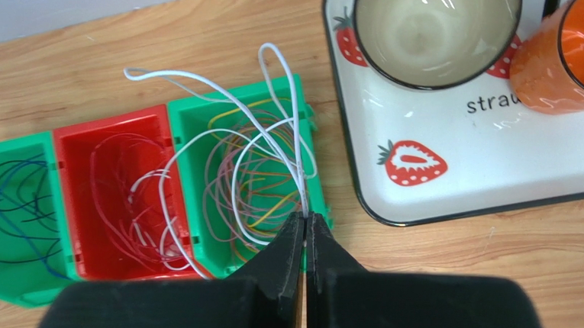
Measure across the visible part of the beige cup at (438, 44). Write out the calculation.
Actual span: about 11.6 cm
Endpoints: (359, 44), (508, 44)
Span in the image = 508 - 359 = 149 px
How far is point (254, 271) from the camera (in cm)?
8.2
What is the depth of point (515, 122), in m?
0.316
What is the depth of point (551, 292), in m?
0.320
